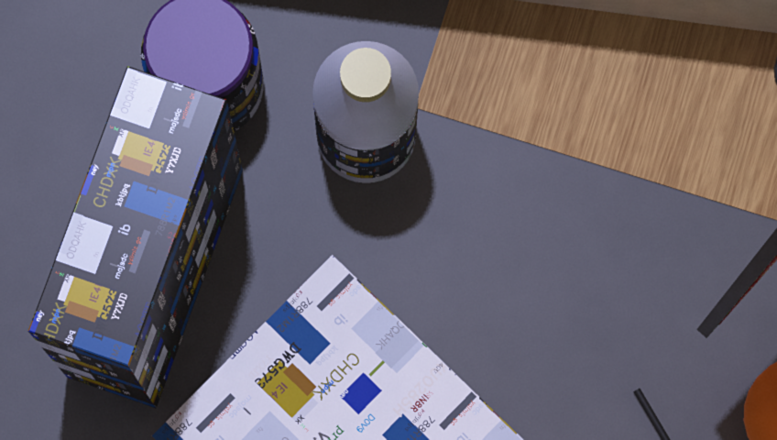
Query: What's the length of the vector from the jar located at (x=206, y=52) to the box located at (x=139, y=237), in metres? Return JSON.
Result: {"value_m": 0.17}
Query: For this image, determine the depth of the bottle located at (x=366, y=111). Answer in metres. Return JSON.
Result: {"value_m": 1.66}
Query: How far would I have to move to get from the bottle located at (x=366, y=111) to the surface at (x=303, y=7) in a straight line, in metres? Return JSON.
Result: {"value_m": 0.18}
